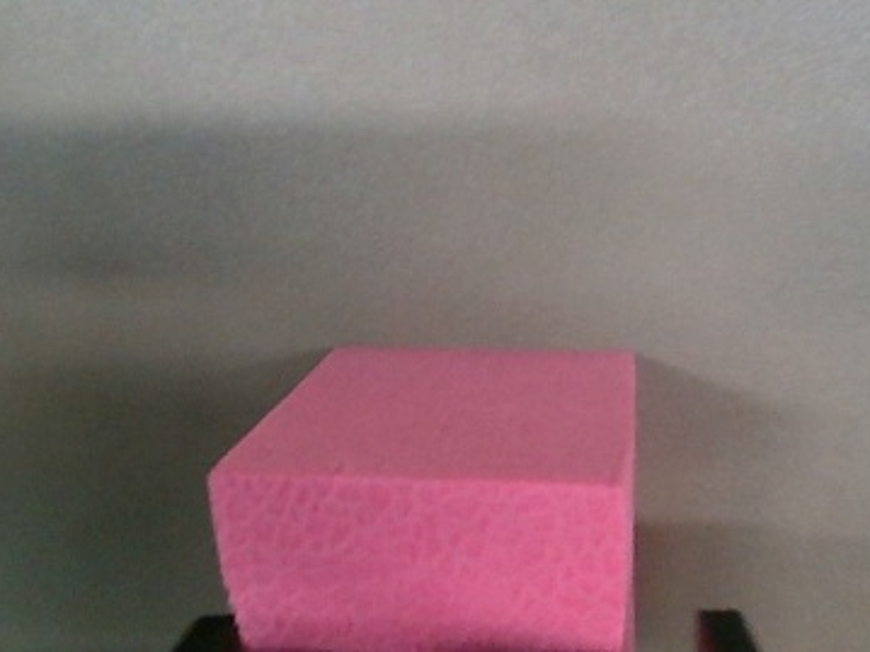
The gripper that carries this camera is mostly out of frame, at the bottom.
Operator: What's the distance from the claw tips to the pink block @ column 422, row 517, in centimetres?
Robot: 5 cm.
